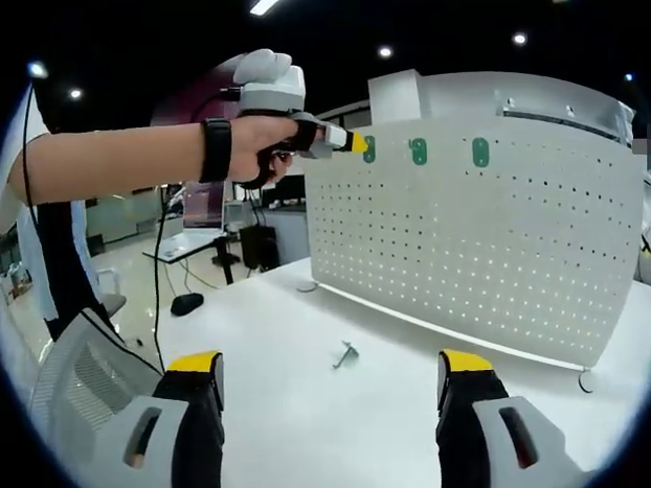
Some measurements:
Which is closer to the camera if you compare pixel (171, 163) and pixel (369, 82)? Answer in JSON.
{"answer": "pixel (171, 163)"}

Which is closer to the camera if you compare pixel (452, 398) and pixel (290, 340)? Answer in JSON.
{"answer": "pixel (452, 398)"}

Which is closer to the camera if you compare pixel (396, 185) and pixel (374, 401)? Answer in JSON.
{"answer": "pixel (374, 401)"}

What's the camera's distance to pixel (238, 414) (meters)? Answer in JSON.
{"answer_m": 0.207}

How far apart, point to point, are pixel (290, 340) and pixel (369, 82) (meters)? Answer in JSON.
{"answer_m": 3.248}

